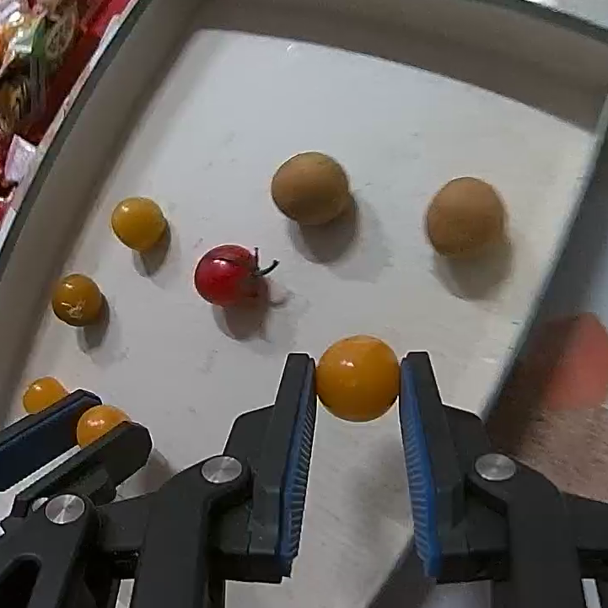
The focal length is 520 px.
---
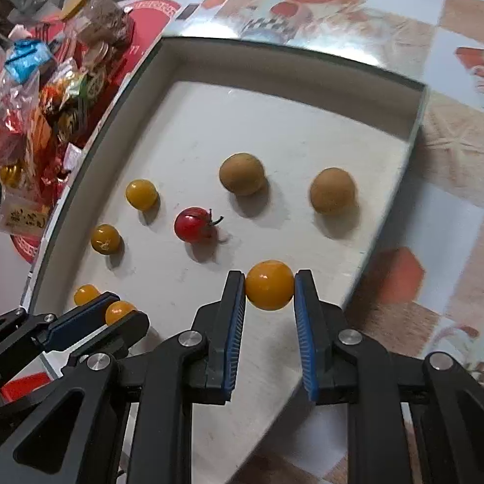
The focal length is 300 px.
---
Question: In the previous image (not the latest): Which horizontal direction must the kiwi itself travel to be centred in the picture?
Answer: left

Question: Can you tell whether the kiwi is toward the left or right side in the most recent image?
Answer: right

